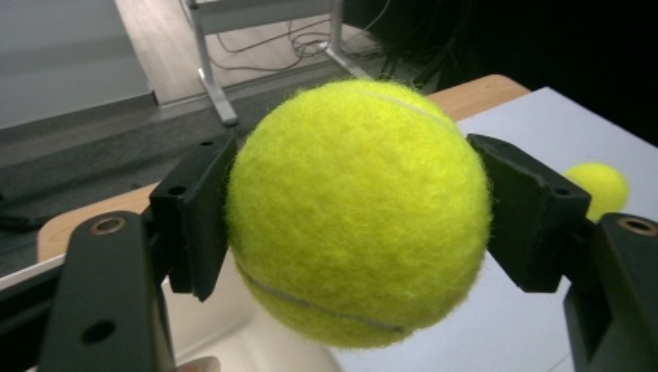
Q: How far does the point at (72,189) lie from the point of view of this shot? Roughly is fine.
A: around 4 feet
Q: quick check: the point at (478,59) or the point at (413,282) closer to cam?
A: the point at (413,282)
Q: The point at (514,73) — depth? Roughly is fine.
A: around 5 feet
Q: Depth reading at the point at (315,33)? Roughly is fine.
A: around 8 feet
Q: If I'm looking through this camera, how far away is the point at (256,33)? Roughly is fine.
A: around 8 feet
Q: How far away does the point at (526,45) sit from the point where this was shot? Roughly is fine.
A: around 4 feet
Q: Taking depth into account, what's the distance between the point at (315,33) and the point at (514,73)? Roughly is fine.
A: around 5 feet
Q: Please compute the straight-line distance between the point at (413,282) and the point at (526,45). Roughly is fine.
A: around 5 feet
